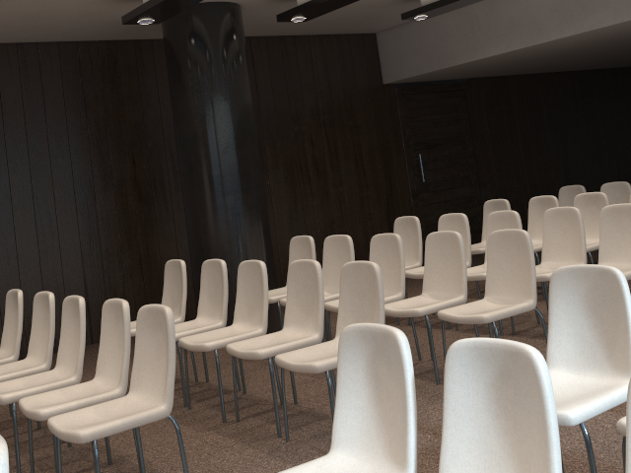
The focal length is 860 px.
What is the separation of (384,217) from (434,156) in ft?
4.10

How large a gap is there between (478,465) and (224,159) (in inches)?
229

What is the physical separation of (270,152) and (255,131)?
201cm

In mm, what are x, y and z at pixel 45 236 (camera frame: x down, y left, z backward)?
(-15, 2722, -8840)

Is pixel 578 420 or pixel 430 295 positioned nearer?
pixel 578 420

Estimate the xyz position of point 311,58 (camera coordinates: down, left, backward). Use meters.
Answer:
(-2.23, 0.06, -10.68)

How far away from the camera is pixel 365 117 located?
36.6 ft

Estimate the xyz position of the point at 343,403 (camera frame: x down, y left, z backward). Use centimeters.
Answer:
(56, -10, -307)

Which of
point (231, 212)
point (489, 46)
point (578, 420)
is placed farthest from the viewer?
point (489, 46)

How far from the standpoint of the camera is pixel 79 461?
5122 mm

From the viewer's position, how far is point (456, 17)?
1000 cm

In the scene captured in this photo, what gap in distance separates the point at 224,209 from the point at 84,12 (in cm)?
222

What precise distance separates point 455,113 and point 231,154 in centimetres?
497

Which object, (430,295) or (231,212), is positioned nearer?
(430,295)

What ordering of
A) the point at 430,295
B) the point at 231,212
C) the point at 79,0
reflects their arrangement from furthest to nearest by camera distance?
the point at 231,212
the point at 79,0
the point at 430,295

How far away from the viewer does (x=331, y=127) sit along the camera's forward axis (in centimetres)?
1084

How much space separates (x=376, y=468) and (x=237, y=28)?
5.98m

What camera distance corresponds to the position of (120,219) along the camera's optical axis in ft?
30.5

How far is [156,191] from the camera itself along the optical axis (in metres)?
9.51

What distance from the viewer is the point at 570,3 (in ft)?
28.4

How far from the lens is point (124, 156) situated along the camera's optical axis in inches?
366

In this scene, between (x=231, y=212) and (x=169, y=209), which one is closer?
(x=231, y=212)

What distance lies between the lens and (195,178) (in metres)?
8.09
